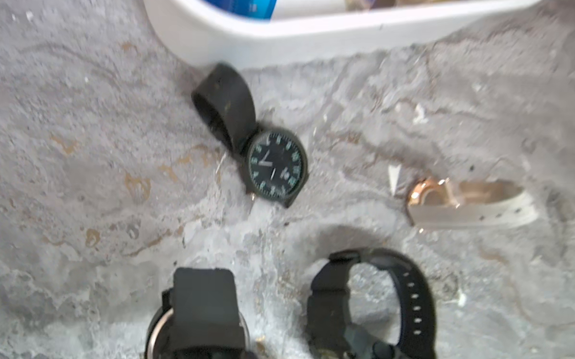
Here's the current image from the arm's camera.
[request] How far is the black-dial watch at (276, 164) from where the picture was taken? Measure in mm. Roughly is fine.
[reply] about 189 mm
[request] Guess how far the spot at (570, 78) is from the lens. Measure in mm. Roughly is fine.
[reply] about 331 mm
[request] camera distance: the spot at (161, 139) less than the spot at (62, 218)? Yes or no?
[reply] no
[request] So which is further, the spot at (166, 56) or the spot at (367, 127)?
[reply] the spot at (367, 127)
[request] How far away from the viewer does the spot at (498, 339) sit? Measure in mm. Roughly is fine.
[reply] about 263 mm
